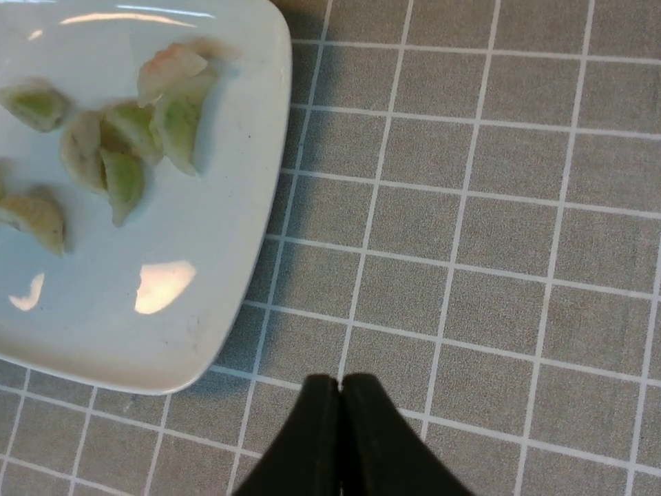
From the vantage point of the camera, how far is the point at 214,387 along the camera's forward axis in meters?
0.34

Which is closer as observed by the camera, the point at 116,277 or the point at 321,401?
the point at 321,401

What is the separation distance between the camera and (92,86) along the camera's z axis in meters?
0.39

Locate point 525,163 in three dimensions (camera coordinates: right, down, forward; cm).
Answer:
(9.9, -4.3, 32.2)

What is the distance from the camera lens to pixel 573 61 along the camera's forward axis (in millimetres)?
325

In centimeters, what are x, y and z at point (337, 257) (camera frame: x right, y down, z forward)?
(0.4, 0.5, 34.0)

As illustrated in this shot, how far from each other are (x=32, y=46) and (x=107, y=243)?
0.15m

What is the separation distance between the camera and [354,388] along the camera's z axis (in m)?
0.11

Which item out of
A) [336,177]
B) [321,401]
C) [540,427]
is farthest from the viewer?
[336,177]

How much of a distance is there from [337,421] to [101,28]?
1.228 feet

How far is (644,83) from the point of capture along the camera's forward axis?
12.36 inches

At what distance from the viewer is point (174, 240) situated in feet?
1.18

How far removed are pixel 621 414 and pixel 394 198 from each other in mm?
150

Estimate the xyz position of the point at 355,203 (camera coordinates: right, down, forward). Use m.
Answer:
(0.014, -0.024, 0.342)

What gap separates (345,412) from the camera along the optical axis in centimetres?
9.9

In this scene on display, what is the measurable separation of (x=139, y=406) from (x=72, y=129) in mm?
164

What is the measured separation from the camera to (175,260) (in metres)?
0.36

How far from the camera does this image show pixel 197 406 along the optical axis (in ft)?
1.14

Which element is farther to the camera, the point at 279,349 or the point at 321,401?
the point at 279,349

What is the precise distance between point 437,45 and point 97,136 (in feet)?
0.66

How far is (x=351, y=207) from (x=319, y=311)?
60 millimetres

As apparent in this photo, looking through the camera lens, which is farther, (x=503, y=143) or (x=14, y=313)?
(x=14, y=313)

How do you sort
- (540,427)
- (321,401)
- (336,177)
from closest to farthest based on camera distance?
(321,401) → (540,427) → (336,177)
